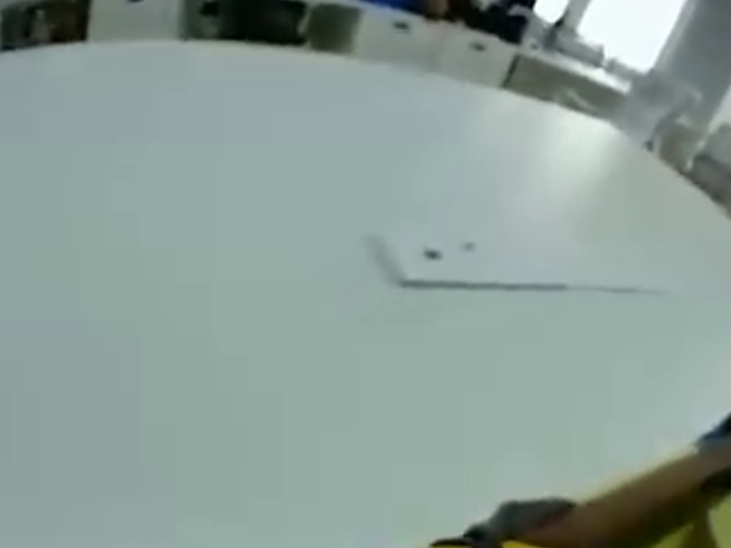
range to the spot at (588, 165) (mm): 600
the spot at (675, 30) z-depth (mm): 4440
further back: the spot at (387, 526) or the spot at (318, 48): spot at (318, 48)
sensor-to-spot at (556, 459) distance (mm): 188
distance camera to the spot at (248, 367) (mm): 200
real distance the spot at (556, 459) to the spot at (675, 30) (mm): 6397
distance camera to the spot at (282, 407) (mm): 187
